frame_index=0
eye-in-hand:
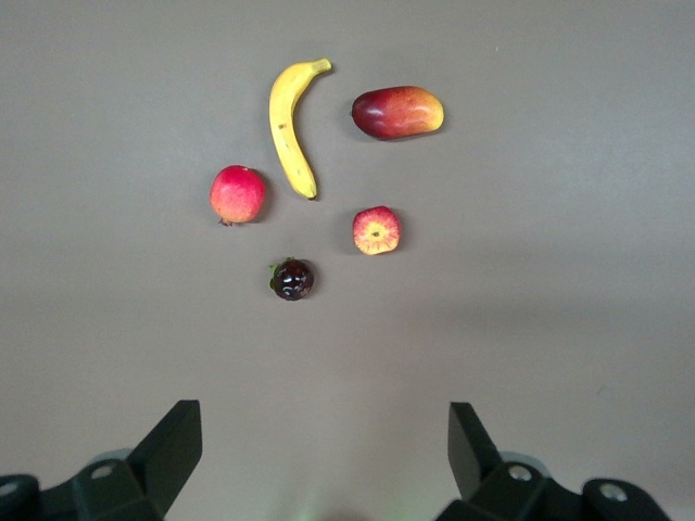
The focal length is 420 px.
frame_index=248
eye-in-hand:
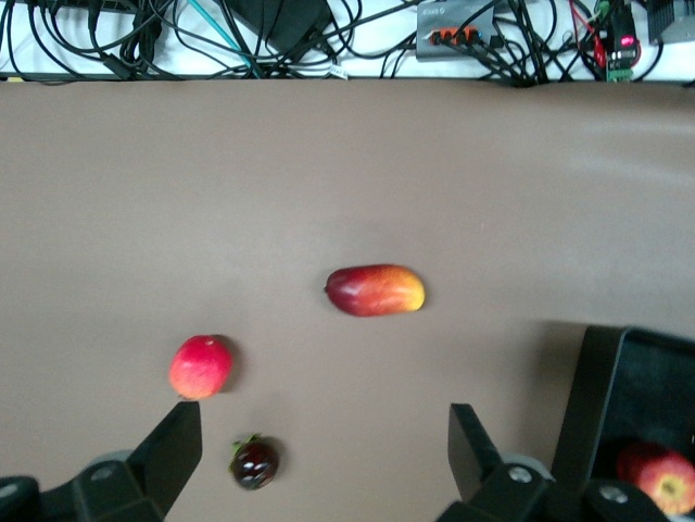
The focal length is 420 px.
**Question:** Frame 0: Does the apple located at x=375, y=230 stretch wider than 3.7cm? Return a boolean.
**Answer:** True

